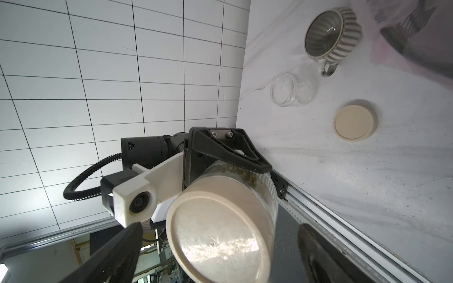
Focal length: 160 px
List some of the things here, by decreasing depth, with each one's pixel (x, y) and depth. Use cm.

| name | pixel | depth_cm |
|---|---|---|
| clear glass cup | [301, 78] | 48.3 |
| striped ceramic mug | [335, 33] | 37.1 |
| round beige lid | [352, 123] | 36.6 |
| round beige lid | [213, 239] | 10.9 |

